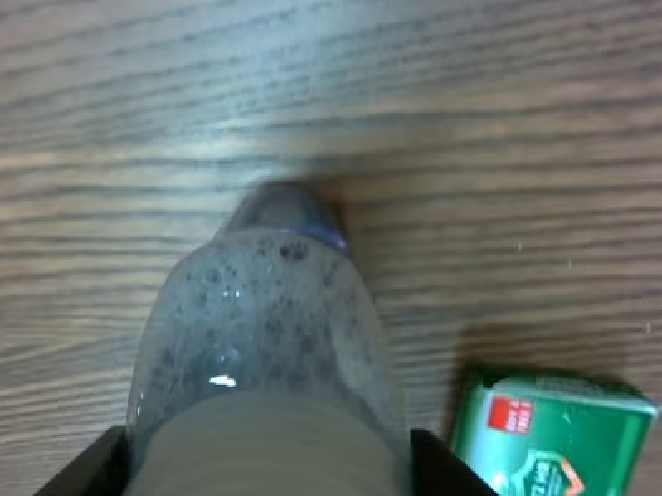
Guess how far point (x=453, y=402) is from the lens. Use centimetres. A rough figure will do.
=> It's roughly 21 centimetres from the lens.
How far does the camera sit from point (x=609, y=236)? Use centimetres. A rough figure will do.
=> About 19 centimetres.
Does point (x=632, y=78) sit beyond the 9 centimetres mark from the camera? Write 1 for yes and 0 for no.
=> 1
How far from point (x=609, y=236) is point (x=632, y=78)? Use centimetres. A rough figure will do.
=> My estimate is 5 centimetres.
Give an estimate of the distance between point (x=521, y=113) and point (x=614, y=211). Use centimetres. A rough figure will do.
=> I get 5 centimetres.
